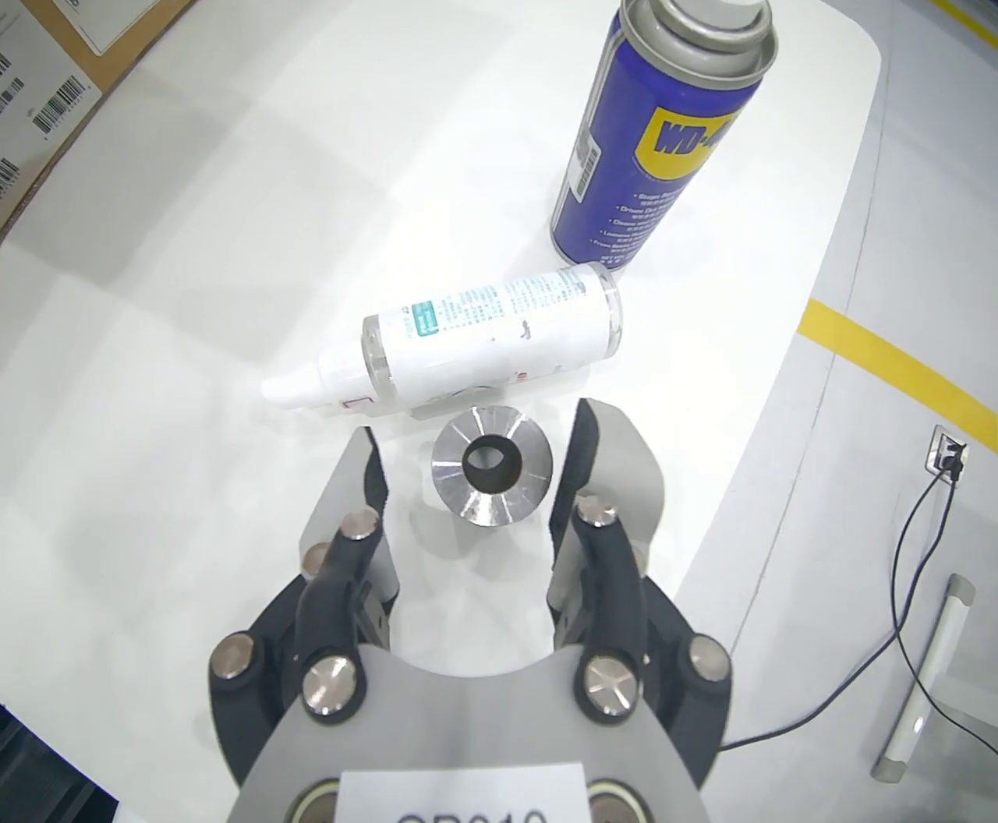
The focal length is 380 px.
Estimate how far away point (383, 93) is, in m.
0.189
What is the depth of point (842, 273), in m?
0.842
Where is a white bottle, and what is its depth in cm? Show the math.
Position in the image: (483, 336)
Edges: (261, 391), (620, 305)
Size in pixels = sqrt((620 - 261)**2 + (391 - 305)**2) = 369 px
Real size ~ 13.7 cm
Depth = focal length * real size / size in pixels = 380 * 13.7 / 369 = 14.1 cm
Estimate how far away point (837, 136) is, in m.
0.192
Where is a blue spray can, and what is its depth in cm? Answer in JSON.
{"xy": [663, 139], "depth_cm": 10.0}
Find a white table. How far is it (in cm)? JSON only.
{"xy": [194, 273], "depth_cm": 17.2}
